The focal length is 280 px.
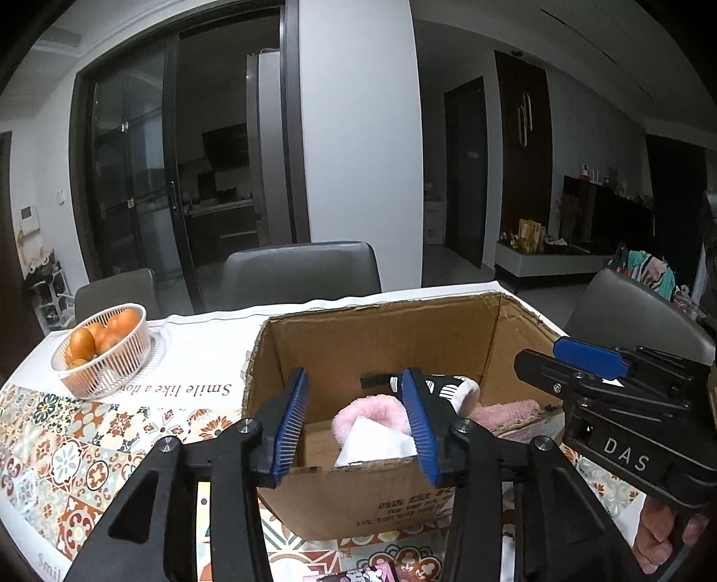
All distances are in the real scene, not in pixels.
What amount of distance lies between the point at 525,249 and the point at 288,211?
193.3 centimetres

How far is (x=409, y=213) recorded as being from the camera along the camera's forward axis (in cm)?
133.9

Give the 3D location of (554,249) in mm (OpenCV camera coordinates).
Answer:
(1825, -509, 2014)

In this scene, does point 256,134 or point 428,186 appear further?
point 428,186

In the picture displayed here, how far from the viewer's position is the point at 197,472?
63 millimetres

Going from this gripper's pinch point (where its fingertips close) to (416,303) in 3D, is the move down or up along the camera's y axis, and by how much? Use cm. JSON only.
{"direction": "up", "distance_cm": 3.5}

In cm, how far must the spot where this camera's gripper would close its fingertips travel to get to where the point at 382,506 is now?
8.9

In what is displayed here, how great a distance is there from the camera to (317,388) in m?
0.267

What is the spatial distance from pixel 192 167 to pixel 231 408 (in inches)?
141.12

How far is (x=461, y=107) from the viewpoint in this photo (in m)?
2.347

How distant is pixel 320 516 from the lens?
0.437ft

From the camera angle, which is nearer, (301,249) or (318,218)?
(301,249)

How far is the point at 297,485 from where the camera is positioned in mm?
107

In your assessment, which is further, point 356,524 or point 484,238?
point 484,238

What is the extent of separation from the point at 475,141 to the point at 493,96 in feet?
1.986

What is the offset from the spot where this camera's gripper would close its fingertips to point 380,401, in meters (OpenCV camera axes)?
(0.024, 0.058, 0.121)

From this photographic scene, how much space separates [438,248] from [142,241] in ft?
10.624

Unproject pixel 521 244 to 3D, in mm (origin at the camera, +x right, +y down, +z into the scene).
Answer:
(1445, -522, 2047)

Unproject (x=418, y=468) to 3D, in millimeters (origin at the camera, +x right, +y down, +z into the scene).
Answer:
(30, 79, 113)

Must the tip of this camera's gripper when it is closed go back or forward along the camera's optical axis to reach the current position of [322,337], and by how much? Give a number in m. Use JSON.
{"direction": "forward", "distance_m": 0.109}

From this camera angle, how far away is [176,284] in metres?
1.442

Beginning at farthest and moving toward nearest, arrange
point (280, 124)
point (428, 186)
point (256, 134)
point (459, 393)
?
point (428, 186), point (256, 134), point (280, 124), point (459, 393)

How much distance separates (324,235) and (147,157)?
1.172m

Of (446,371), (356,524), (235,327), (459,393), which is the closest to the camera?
(356,524)

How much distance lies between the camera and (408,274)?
1494mm

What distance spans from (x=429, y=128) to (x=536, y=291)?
8.032 ft

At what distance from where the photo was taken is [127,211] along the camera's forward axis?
45.90 inches
